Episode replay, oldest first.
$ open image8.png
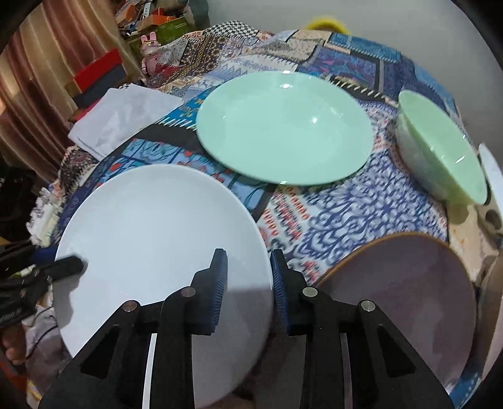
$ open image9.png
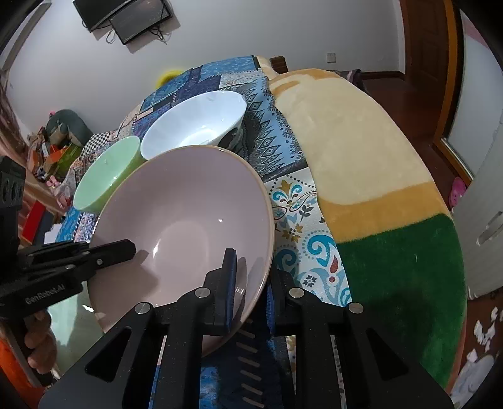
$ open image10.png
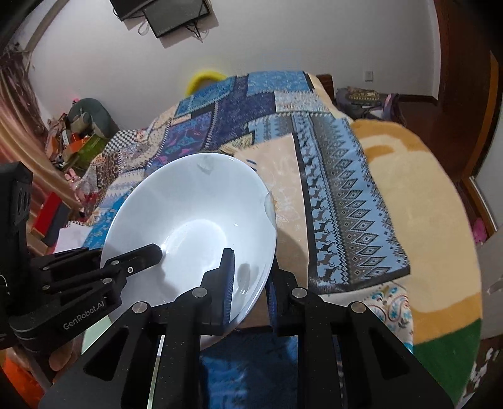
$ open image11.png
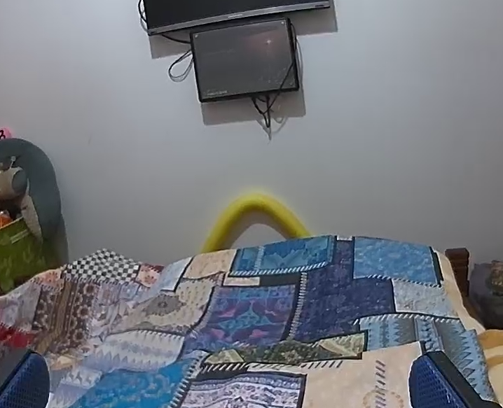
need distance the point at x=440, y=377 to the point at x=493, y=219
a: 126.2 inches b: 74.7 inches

b

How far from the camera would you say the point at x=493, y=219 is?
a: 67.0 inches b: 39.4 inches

a

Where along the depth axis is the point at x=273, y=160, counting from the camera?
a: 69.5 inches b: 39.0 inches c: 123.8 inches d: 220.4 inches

a

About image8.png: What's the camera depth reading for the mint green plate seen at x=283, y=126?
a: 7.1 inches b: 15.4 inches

a

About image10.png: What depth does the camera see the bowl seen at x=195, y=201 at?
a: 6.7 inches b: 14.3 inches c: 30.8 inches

a

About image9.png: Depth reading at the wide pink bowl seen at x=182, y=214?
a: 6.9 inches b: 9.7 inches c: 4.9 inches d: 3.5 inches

a

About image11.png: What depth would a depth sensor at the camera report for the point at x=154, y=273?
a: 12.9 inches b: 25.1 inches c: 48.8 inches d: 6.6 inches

c

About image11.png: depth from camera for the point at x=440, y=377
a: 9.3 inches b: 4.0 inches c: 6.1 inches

b

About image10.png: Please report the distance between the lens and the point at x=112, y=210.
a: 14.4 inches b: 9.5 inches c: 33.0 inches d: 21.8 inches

a

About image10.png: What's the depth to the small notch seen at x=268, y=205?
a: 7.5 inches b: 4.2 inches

b

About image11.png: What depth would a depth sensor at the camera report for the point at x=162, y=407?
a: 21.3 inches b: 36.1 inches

a

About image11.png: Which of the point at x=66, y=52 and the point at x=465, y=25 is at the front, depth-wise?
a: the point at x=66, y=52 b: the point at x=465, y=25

b

